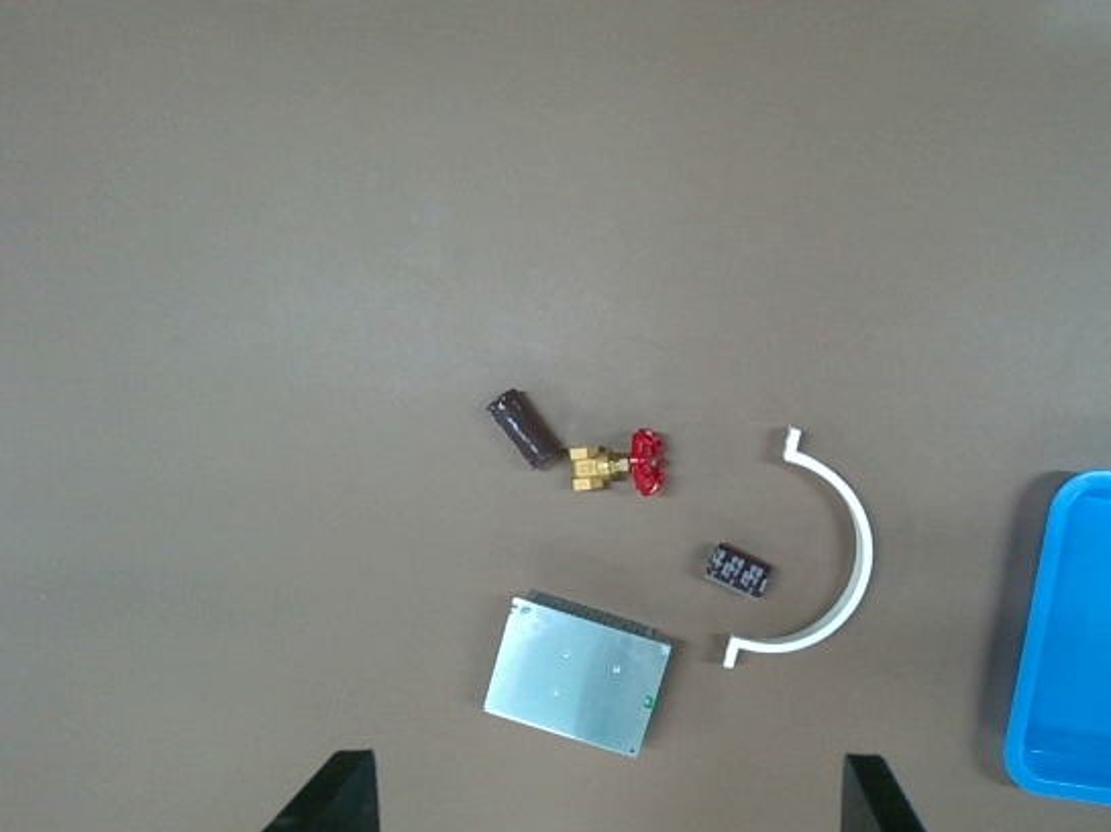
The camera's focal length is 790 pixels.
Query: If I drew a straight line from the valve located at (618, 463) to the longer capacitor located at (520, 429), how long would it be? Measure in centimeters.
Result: roughly 8.1 centimeters
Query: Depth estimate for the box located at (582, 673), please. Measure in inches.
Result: roughly 24.6 inches
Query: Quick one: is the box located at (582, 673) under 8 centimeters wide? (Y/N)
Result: N
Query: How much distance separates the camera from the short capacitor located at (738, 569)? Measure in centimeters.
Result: roughly 62.4 centimeters
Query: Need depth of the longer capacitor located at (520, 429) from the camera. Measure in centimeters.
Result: roughly 61.8 centimeters
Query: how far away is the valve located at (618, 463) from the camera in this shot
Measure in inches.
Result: roughly 24.5 inches
